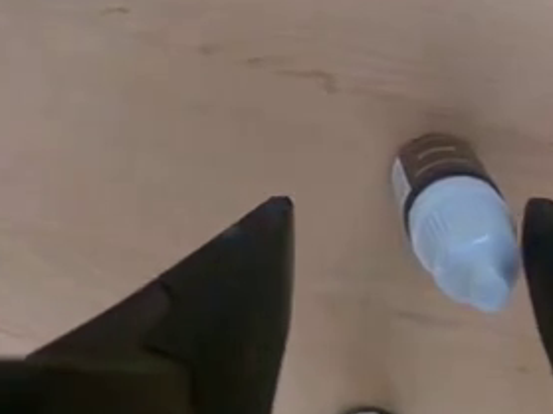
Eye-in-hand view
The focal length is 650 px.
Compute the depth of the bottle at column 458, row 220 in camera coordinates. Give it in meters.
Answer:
0.097 m
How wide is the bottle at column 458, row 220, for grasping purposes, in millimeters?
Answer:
16 mm
